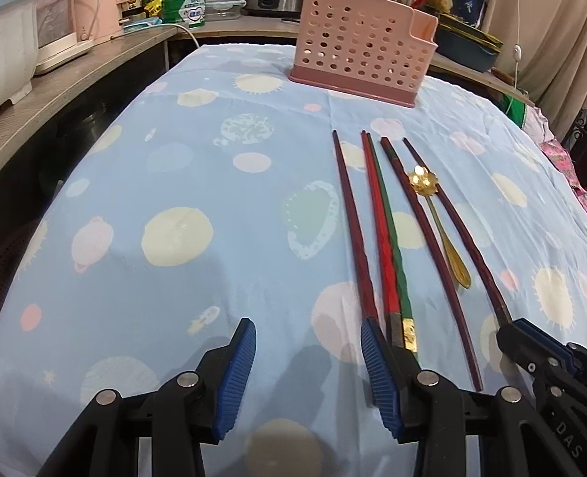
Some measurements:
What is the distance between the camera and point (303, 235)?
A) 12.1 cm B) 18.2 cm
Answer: B)
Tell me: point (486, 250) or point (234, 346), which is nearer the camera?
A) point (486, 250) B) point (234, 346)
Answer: B)
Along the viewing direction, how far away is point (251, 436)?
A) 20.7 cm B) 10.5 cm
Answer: B)
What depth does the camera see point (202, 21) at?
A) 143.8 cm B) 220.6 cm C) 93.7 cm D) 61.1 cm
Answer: D)
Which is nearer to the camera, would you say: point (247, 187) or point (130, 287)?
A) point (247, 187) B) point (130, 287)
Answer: B)
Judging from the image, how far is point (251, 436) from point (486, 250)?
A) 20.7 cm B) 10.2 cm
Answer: A)
